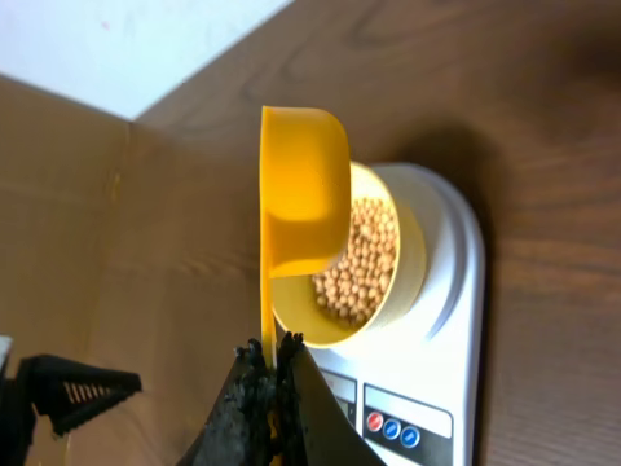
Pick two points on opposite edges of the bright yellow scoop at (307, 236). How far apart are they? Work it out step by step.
Actual size ≈ 2.6 cm
Edges: (260, 236), (347, 236)
Size in pixels = 347 − 260 = 87 px
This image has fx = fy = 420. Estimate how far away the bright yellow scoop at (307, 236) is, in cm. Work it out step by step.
Depth = focal length × actual size ÷ size in pixels = 420 × 2.6 ÷ 87 = 12.6 cm
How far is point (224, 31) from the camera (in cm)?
61.0
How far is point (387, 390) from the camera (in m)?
0.282
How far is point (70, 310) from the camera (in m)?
0.919
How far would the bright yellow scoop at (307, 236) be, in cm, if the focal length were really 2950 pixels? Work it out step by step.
Depth = focal length × actual size ÷ size in pixels = 2950 × 2.6 ÷ 87 = 88.2 cm
